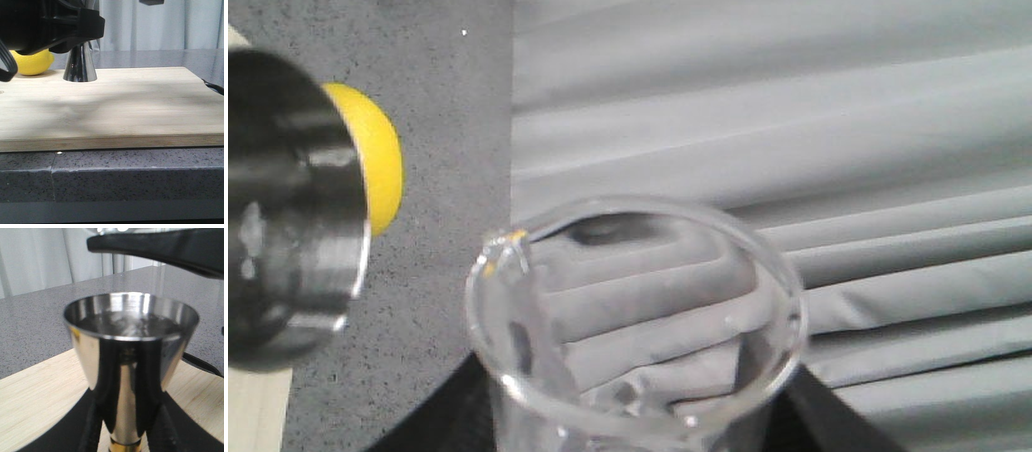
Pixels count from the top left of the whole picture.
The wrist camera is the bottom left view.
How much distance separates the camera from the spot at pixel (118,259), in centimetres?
77.2cm
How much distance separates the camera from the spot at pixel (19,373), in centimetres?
29.8cm
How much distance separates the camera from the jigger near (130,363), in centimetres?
6.7cm
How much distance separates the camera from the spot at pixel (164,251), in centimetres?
9.7cm
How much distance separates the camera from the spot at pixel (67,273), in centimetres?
66.4cm
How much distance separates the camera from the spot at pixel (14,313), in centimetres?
49.7cm
